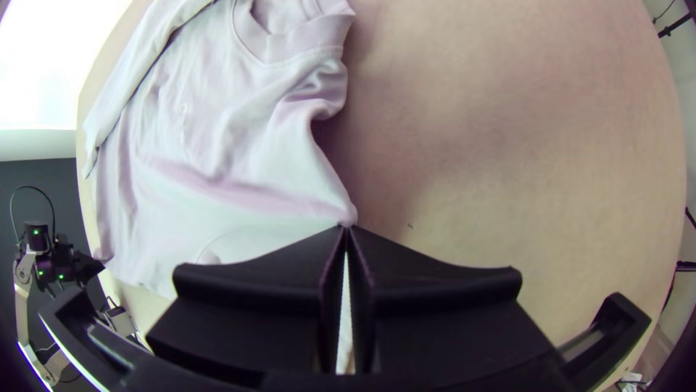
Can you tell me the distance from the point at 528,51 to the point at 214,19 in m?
0.246

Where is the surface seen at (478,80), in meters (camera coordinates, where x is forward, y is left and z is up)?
(0.119, -0.073, 0.047)

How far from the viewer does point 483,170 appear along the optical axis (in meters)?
0.121

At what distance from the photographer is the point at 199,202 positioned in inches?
6.63

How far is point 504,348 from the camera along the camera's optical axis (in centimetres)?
2.6

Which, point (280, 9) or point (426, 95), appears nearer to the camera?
point (426, 95)

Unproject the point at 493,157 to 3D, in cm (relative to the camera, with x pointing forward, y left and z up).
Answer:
(11.9, -7.9, 0.4)

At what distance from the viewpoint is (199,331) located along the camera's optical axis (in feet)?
0.097

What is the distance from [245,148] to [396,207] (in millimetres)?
101

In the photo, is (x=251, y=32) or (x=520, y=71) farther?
(x=251, y=32)

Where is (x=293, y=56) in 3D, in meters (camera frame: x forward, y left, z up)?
(0.140, 0.033, 0.066)

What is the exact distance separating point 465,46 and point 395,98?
5.3 centimetres

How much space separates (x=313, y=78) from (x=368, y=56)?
0.116 feet

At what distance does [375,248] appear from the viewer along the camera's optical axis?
71 millimetres

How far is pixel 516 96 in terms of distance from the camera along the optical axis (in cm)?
11.2

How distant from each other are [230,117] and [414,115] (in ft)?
0.388

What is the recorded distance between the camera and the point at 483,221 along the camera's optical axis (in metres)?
0.121

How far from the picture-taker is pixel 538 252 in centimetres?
11.0

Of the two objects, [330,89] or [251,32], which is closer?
[330,89]

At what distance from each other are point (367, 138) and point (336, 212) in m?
0.047

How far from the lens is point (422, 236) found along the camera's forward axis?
0.133 metres
